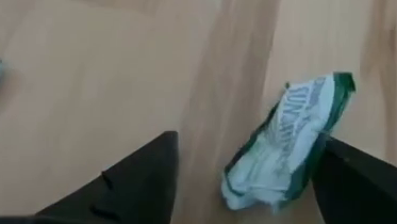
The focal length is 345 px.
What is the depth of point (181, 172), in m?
0.106
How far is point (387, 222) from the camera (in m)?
0.066
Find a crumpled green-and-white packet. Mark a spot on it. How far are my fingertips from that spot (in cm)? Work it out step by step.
Where the fingertips would meet: at (241, 145), depth: about 10.9 cm
Crumpled green-and-white packet: at (286, 144), depth: about 9.2 cm
Ahead = object depth - fingertip depth = 9.2 - 10.9 = -1.7 cm
Right of the fingertips: about 1.1 cm
Down from the fingertips: about -0.3 cm
Distance = sqrt(ahead^2 + right^2 + down^2) = sqrt((-1.7)^2 + 1.1^2 + (-0.3)^2) = 2.0 cm
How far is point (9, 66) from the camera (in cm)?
11.7
